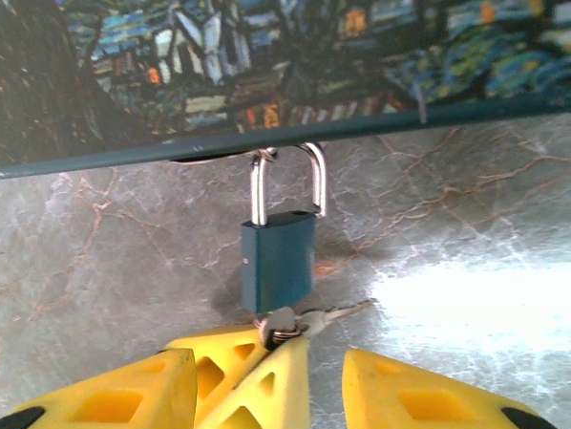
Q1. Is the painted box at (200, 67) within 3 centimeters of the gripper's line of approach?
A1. no

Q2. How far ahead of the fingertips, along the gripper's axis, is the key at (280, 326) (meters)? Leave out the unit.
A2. 0.02

